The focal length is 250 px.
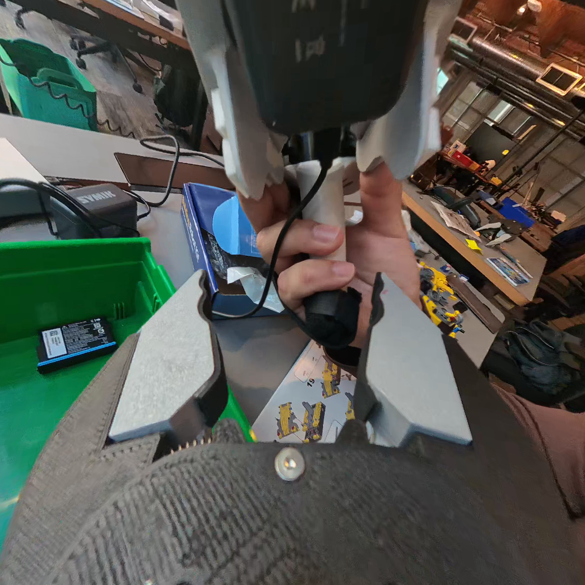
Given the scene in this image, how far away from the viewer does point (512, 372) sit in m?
1.11

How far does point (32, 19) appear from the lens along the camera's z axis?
212.6 cm

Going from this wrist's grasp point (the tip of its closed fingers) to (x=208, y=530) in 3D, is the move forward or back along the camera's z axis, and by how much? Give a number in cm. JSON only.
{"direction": "back", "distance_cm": 11.1}

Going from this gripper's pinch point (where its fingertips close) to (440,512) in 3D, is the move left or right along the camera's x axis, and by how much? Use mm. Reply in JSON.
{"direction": "right", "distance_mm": 26}

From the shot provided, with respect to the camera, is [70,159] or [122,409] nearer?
[122,409]

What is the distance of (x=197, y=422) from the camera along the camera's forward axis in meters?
0.07

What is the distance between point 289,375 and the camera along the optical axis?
0.32 metres

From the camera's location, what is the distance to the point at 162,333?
0.284 ft

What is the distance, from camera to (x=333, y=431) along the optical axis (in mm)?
294

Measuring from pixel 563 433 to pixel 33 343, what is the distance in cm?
52.4

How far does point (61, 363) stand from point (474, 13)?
8162 millimetres

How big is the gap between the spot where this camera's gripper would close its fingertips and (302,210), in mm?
34

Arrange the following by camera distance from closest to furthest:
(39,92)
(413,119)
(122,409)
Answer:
(122,409) < (413,119) < (39,92)

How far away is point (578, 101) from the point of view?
302.5 centimetres

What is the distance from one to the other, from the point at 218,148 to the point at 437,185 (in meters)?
1.80

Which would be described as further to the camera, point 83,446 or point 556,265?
point 556,265

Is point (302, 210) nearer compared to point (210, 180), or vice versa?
point (302, 210)

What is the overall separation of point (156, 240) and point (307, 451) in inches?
15.41

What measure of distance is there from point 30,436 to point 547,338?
1.59m

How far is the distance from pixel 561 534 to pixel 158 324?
11.2cm

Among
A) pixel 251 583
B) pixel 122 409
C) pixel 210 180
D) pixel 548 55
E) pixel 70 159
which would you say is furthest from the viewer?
pixel 548 55

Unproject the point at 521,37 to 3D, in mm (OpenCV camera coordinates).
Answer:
(4414, -4908, 4732)

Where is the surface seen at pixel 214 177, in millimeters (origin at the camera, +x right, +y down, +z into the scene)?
(-177, -262, 557)

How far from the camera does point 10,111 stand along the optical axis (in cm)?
131.7

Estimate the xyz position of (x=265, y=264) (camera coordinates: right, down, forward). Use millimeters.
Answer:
(-34, -35, 309)

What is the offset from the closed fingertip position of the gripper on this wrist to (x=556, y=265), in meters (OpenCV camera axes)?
(3.718, -0.369, 3.300)

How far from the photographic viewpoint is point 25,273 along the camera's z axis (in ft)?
0.61
